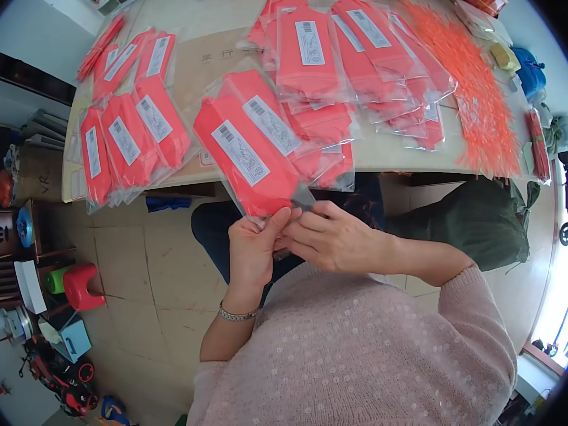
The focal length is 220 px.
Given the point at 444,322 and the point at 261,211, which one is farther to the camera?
the point at 261,211

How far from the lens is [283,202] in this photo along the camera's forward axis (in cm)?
27.1

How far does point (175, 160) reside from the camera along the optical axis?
27.2 centimetres

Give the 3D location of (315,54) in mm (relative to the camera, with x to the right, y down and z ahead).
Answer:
(47, -215, 237)

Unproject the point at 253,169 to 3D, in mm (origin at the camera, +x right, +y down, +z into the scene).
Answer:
(-38, -54, 267)

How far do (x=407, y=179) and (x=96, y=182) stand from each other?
138.9 cm

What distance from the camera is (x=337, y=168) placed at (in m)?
0.270

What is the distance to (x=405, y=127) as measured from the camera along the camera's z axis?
0.886ft

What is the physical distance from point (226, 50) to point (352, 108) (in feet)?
0.728

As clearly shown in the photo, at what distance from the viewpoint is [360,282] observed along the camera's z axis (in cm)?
27.4

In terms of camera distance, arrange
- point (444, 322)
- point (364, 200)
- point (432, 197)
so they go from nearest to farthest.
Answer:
point (444, 322), point (364, 200), point (432, 197)

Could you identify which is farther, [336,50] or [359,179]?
[359,179]

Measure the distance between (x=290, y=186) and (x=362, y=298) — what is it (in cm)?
16.2

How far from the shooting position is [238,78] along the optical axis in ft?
0.882

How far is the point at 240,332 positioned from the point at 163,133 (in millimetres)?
308

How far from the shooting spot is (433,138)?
0.888ft

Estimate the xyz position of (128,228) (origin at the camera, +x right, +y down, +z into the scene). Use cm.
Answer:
(-97.7, 9.6, 111.8)

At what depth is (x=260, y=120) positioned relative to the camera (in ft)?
0.882

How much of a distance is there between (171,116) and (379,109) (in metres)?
0.299

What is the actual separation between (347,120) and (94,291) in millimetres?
1859

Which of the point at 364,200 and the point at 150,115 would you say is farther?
the point at 364,200

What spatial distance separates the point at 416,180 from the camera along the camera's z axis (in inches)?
43.85

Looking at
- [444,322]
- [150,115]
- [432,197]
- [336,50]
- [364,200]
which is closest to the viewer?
[444,322]
